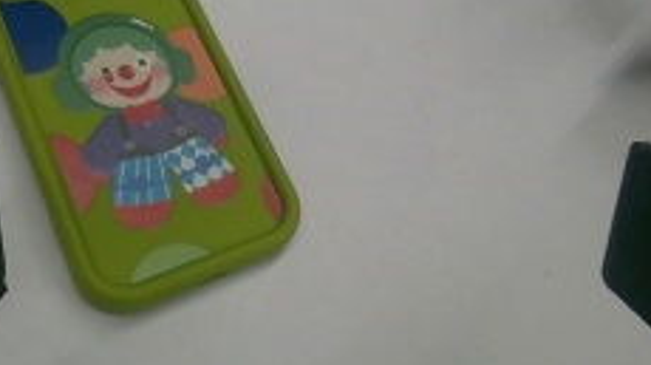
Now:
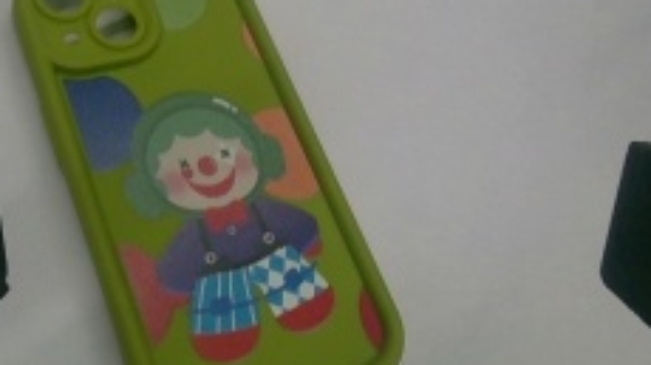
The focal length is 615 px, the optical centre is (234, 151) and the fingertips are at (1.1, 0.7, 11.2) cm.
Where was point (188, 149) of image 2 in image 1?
[109, 58]
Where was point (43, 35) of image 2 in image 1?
out of view
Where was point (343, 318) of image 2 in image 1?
[248, 195]
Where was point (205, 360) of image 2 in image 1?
[125, 226]
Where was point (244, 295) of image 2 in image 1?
[160, 175]
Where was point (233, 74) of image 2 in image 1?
[149, 0]
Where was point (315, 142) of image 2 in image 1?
[222, 55]
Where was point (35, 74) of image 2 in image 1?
out of view
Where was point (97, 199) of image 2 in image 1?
[29, 97]
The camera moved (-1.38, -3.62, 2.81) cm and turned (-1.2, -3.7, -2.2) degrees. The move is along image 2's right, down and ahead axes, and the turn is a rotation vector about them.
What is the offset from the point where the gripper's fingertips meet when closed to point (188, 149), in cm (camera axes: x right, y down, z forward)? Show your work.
Same point in image 1: (109, 58)
Lens distortion: small
Corrected for the turn = (109, 58) rotated by (1.2, 3.7, 2.2) degrees = (153, 42)
Parallax in y = 42 − 149 = -107 px
Pixels from centre = 42 − 151 = -109 px
Depth = (focal length × move down − pixels from centre × move ahead) / parallax = (615 × (-3.62) − (-109) × 2.81) / (-107) = (-2226.3 − (-306.29)) / (-107) = -1920.01 / (-107) = 17.9 cm
Right of the camera = (x − centre x) × depth / focal length = (188 − 234) × 17.9 / 615 = -1.3 cm
Down from the camera = (y − centre y) × depth / focal length = (149 − 151) × 17.9 / 615 = -0.1 cm
From the fingertips = (right, down, depth) − fingertips = (-1.3, -0.1, 17.9) − (1.1, 0.7, 11.2) = (-2.4, -0.8, 6.7) cm
Would closing now pinch that exact spot? no
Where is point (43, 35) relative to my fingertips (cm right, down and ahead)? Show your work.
Same point in image 1: out of view, so can't triangulate
Depth by eye ≈ 18.1 cm
Right of the camera = (x − centre x) × depth / focal length = (43 − 234) × 18.1 / 615 = -5.6 cm
Down from the camera = (y − centre y) × depth / focal length = (35 − 151) × 18.1 / 615 = -3.4 cm
From the fingertips = (right, down, depth) − fingertips = (-5.6, -3.4, 18.1) − (1.1, 0.7, 11.2) = (-6.7, -4.1, 6.9) cm
Would closing now pinch that exact spot? no
